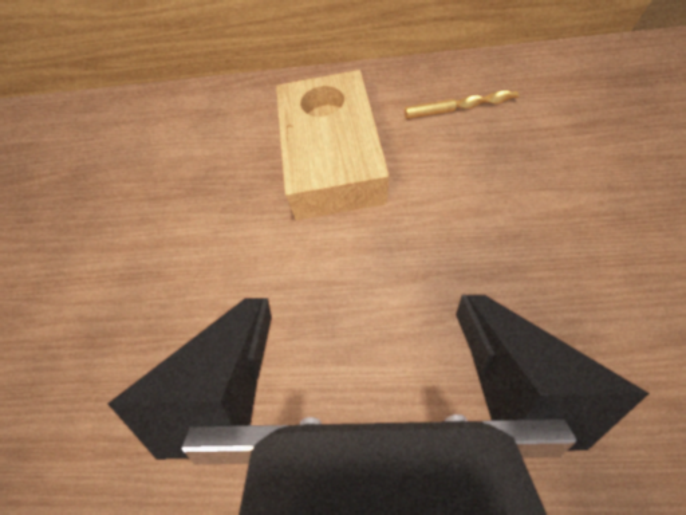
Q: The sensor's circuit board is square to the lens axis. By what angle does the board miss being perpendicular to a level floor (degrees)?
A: 64
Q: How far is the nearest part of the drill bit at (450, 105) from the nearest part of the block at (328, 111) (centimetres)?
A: 4
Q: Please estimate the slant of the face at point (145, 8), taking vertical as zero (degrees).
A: 0
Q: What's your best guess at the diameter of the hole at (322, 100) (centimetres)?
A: 5
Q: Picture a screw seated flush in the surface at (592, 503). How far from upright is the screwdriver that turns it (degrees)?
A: 0
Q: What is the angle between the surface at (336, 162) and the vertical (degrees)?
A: 90
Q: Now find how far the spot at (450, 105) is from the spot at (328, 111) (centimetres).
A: 13
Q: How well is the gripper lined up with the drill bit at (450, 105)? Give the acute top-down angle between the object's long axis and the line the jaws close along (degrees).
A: 6
